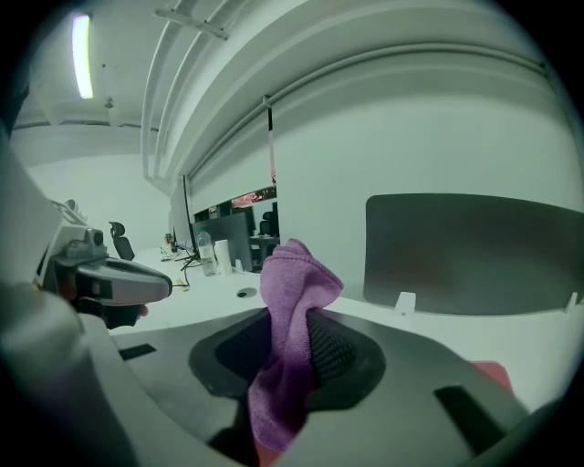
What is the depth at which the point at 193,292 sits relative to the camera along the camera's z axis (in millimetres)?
401

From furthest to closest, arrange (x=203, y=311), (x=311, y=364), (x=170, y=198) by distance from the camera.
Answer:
(x=170, y=198), (x=203, y=311), (x=311, y=364)

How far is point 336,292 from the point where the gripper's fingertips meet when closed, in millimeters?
45

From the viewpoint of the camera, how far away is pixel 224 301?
356 millimetres

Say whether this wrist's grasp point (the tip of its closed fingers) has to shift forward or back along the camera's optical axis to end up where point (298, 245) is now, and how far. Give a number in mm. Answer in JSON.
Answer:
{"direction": "forward", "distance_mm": 23}

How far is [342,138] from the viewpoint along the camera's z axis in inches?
19.19

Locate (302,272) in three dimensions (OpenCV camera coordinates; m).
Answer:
(0.008, 0.025, 0.101)

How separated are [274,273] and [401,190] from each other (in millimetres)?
538

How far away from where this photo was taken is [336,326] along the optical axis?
70mm

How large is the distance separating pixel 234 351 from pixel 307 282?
65mm

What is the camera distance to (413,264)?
0.696ft

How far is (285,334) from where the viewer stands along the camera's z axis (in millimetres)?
93

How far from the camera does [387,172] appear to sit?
1.375 feet

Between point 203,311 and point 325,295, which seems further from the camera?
point 203,311

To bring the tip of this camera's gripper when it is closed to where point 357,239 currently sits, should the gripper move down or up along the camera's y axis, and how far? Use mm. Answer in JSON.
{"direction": "up", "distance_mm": 48}

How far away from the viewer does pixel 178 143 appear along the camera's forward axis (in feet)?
3.706

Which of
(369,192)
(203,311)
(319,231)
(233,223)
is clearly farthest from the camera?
(319,231)

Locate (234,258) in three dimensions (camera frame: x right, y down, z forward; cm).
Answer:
(-25.4, 9.1, 59.0)

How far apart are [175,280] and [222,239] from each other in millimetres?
287

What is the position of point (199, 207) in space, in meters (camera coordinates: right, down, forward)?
(-1.175, -0.392, 1.548)

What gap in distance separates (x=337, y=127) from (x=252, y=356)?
0.732m

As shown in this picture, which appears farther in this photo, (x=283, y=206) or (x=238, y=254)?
(x=283, y=206)

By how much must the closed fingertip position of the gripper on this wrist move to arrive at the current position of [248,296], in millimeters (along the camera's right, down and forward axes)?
(-120, 119, 272)

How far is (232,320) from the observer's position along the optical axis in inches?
2.97

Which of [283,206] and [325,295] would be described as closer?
[325,295]

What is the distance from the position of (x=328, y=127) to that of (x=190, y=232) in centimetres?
77.5

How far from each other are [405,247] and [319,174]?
48.3 centimetres
